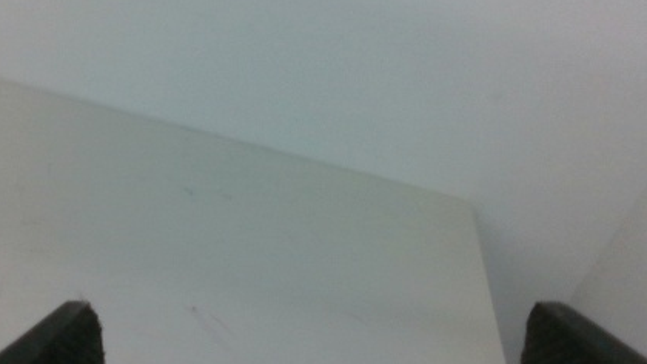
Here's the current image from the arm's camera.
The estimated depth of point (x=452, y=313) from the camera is 53.7cm.
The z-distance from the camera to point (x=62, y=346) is 9.7cm.
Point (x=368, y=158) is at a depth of 66.2cm.
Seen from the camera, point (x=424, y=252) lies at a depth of 59.3cm.
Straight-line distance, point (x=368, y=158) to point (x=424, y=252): 11.4cm.
